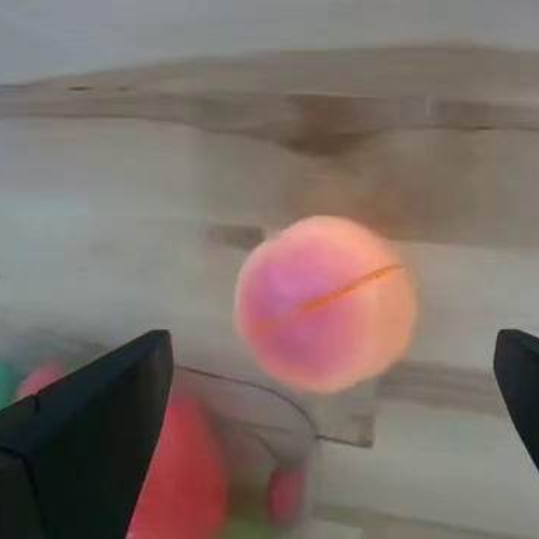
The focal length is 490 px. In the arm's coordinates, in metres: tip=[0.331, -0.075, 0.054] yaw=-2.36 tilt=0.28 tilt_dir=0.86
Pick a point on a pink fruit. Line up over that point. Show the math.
Pink fruit: at (325, 304)
Spot straight below the gripper: (364, 312)
Gap right in the image ≈ -0.010 m
Gap up in the image ≈ 0.001 m
Image right, in the arm's axes = (cos(yaw), sin(yaw)) = (cos(-2.36), sin(-2.36)) = (-0.710, -0.704)
Image up, in the arm's axes = (-sin(yaw), cos(yaw)) = (0.704, -0.710)
Move = gap right × image right + gap up × image up = -0.010 × (-0.710, -0.704) + 0.001 × (0.704, -0.710) = (0.008, 0.006) m
Target = tip + move = (0.331, -0.075) + (0.008, 0.006) = (0.339, -0.069) m
Length of the move = √(0.008² + 0.006²) = 0.010 m
Lined up before moving (within 0.02 m)? 0.010 < 0.02, so yes
